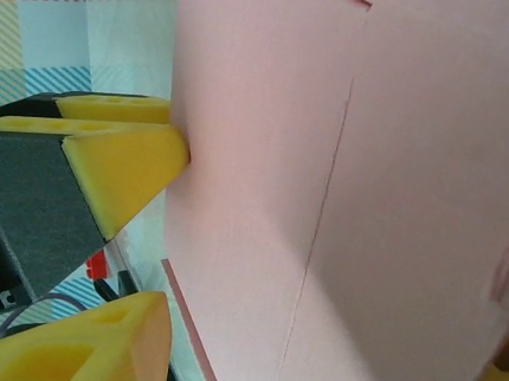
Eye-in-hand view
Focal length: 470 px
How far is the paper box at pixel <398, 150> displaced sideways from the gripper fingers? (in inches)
0.7 in to the right.

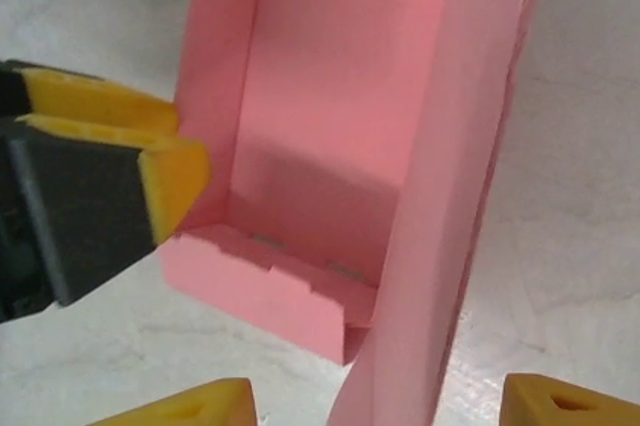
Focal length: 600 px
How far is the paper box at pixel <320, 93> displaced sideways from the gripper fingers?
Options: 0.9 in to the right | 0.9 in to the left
0.9 in to the left

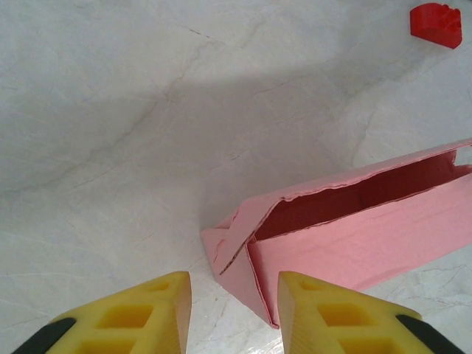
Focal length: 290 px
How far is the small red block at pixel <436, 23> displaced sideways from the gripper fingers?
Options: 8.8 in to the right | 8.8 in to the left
8.8 in to the right

